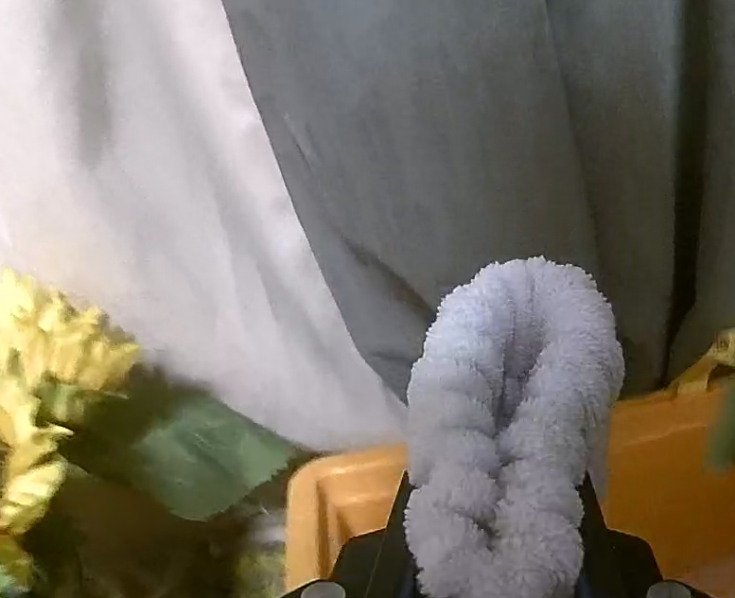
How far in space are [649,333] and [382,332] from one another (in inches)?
6.48

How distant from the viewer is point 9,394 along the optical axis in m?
0.181

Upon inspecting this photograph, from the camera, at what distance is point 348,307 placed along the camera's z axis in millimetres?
369

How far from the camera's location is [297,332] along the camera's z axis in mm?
340

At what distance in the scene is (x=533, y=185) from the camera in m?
0.245

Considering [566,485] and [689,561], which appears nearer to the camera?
[566,485]

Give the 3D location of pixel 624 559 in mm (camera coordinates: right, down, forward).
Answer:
(39, 41, 78)

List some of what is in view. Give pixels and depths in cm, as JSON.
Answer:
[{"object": "purple towel", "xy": [502, 445], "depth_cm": 9.8}]

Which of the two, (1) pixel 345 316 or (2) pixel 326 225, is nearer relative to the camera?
(2) pixel 326 225

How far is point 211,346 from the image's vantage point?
0.303m

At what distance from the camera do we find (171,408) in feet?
0.920

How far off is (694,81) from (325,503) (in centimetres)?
27.8

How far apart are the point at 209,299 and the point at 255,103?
0.112m

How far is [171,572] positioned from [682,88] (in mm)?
415

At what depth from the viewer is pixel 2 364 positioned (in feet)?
0.613

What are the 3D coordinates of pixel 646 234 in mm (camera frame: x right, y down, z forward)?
(142, -35, 274)

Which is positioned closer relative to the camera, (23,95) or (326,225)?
(23,95)

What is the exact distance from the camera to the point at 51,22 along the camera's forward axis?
0.223m
